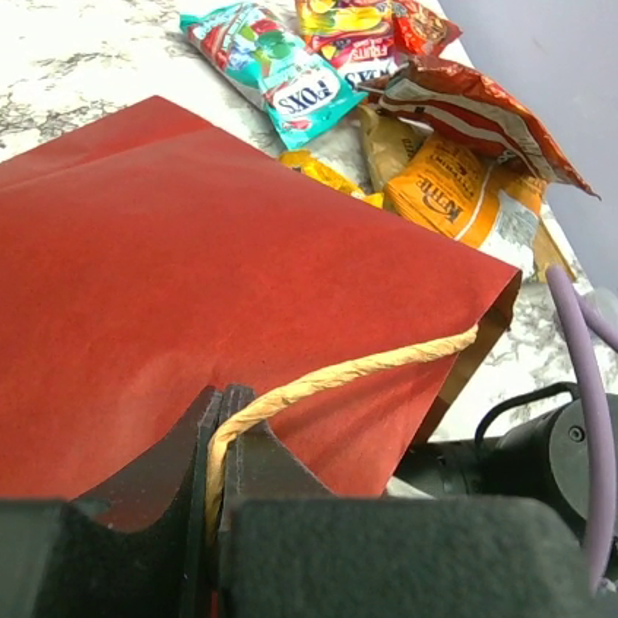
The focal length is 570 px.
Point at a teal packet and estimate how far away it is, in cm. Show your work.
Position in the image: (287, 81)
Edge pixels: (222, 7), (331, 126)
Size in pixels = √((331 - 222)² + (126 - 7)²) = 161 px
Actual size ≈ 15.8 cm
Depth = focal length × actual size / size in pixels = 570 × 15.8 / 161 = 55.9 cm
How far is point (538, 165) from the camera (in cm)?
57.1
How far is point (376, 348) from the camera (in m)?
0.16
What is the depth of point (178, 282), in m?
0.19
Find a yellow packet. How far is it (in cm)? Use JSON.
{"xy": [456, 193], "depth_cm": 55.8}
